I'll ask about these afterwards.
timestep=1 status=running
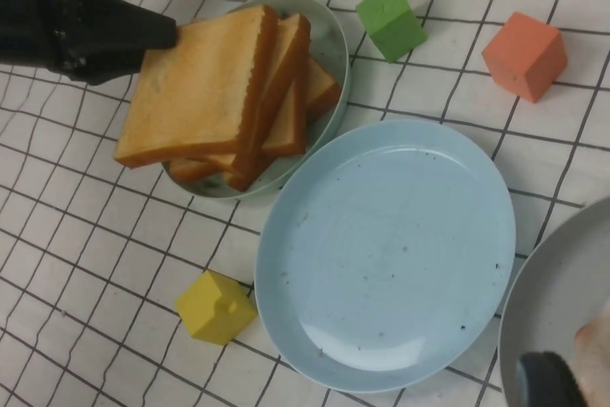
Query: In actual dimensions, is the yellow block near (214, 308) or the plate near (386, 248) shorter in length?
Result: yellow block
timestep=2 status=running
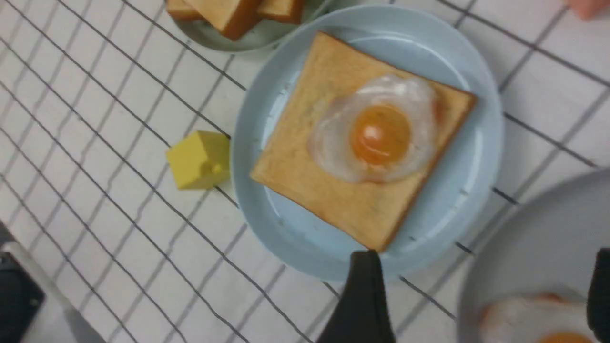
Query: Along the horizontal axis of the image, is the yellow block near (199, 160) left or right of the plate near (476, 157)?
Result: left
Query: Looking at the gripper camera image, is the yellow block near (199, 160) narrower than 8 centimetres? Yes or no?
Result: yes
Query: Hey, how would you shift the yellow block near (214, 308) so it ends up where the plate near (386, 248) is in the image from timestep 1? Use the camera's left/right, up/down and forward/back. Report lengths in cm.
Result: right by 12.4, then up by 4.3, then back by 0.9
